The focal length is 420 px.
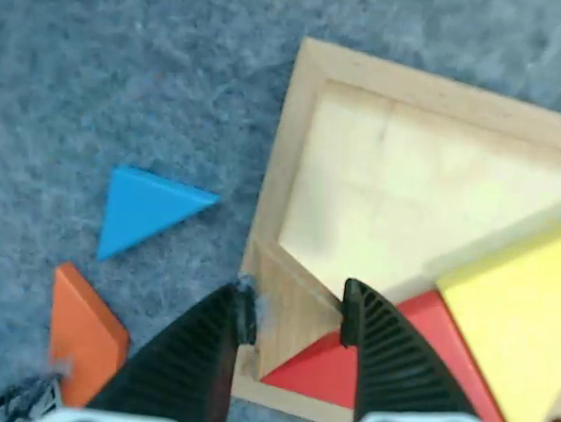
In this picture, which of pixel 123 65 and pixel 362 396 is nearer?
pixel 362 396

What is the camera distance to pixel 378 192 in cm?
13.2

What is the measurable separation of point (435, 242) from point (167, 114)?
0.09 metres

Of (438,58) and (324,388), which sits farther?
(324,388)

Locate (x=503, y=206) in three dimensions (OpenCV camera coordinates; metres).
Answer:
(0.068, -0.001, 0.128)

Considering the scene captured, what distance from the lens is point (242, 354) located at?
14.7 cm

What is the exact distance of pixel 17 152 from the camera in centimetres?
14.5

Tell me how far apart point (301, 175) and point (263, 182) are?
0.01m

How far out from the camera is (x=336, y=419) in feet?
0.48

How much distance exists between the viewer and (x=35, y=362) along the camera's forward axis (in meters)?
0.17

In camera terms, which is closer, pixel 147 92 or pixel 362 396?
pixel 362 396

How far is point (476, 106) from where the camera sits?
11.7 centimetres

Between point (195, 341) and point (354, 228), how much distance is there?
63 millimetres

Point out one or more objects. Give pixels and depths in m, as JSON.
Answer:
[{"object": "large red triangle", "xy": [331, 371], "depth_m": 0.141}, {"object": "square wooden tray", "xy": [293, 144], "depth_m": 0.125}, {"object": "yellow triangle", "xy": [518, 334], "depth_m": 0.130}]

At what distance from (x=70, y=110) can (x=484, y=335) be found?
0.490 ft

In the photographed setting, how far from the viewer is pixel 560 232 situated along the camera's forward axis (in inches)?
4.90

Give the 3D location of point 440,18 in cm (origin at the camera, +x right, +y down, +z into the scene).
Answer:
(4.5, -5.5, 12.0)

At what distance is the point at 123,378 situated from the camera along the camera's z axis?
8.4 centimetres
